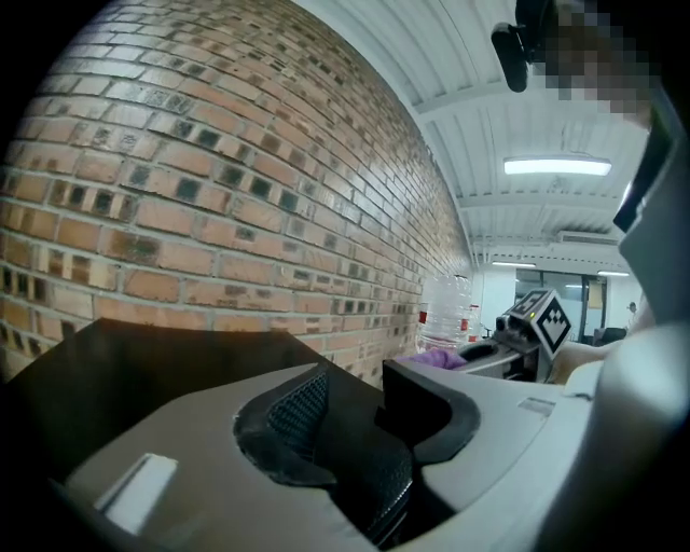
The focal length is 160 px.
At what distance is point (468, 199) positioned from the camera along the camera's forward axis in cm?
212.4

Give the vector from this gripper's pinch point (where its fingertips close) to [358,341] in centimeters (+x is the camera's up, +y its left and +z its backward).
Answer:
(-19.1, -2.5, -48.3)

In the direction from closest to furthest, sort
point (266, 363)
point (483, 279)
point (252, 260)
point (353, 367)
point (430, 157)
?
point (266, 363) → point (252, 260) → point (353, 367) → point (430, 157) → point (483, 279)

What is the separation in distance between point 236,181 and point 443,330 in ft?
2.963

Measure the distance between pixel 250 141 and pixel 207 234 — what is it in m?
0.233

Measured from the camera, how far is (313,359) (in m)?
0.258

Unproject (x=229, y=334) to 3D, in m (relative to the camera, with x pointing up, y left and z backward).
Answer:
(-0.117, 0.244, -0.274)

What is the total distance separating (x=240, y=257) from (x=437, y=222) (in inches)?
53.75

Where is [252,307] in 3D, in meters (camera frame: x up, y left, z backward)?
(-0.068, 0.214, -0.325)

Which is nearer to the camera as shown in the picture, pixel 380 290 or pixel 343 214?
pixel 343 214

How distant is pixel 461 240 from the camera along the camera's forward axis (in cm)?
226.8

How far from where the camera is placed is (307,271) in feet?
1.378

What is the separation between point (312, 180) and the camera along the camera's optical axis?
400 mm

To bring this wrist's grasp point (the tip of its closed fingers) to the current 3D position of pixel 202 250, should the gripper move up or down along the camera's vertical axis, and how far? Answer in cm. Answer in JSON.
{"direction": "up", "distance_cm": 10.4}

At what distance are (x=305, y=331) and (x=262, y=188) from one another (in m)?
0.376

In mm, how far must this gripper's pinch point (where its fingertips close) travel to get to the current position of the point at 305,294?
334

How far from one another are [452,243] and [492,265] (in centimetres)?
320.1

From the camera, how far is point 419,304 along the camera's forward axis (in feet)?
3.318

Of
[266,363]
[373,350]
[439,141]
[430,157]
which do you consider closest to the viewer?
[266,363]

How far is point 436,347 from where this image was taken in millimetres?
672

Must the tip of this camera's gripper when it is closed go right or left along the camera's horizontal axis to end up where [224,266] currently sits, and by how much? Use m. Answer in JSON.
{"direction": "left", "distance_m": 0.258}

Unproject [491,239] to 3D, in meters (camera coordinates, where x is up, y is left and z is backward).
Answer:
(0.870, -3.286, -3.035)

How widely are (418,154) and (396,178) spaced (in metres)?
0.502

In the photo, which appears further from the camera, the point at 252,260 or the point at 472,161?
the point at 472,161

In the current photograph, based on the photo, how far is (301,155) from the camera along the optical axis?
0.366 meters

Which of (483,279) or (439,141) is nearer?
(439,141)

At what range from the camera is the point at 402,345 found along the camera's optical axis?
2.922ft
